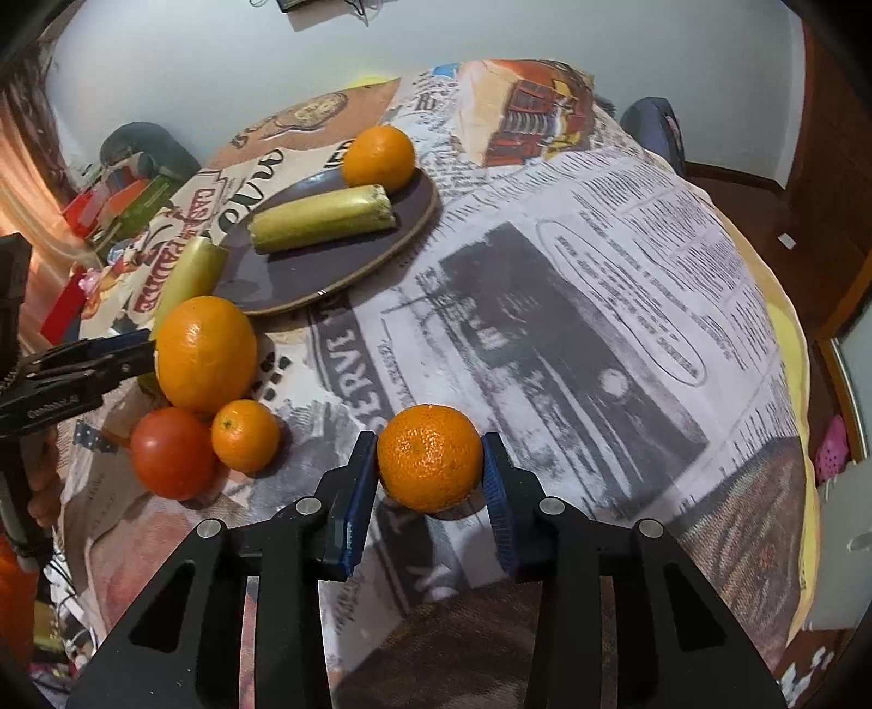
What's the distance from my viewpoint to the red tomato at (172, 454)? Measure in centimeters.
about 12 cm
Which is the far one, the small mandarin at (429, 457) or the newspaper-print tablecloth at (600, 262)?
the newspaper-print tablecloth
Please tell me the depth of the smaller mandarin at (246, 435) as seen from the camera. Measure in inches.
about 5 in
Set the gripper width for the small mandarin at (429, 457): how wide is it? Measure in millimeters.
about 34 mm
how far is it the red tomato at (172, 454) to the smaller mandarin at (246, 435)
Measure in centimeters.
about 4 cm
